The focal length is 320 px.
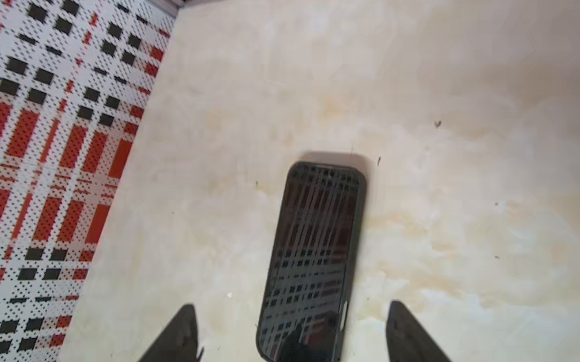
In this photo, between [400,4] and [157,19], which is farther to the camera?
[157,19]

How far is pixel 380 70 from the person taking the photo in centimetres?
25.4

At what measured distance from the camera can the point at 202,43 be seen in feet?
1.466

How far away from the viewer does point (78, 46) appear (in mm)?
487

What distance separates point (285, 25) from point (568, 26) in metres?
0.244

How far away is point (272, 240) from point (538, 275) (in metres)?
0.189

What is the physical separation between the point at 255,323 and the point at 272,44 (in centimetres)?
26.7

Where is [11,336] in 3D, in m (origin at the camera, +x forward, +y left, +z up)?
(0.527, 0.444, -0.228)

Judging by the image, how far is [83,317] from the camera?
502 mm

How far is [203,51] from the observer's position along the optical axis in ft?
1.441

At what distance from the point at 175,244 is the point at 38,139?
11.82 inches

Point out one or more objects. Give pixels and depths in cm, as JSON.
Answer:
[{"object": "phone", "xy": [311, 274], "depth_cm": 25.1}]

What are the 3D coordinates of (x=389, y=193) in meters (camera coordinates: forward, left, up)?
(0.233, -0.072, -0.007)

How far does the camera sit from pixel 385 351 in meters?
0.079

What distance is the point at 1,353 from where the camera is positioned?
0.524 meters

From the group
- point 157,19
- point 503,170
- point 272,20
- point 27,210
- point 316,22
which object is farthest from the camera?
point 157,19

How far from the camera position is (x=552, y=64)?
18.2cm

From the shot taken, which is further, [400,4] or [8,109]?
[8,109]
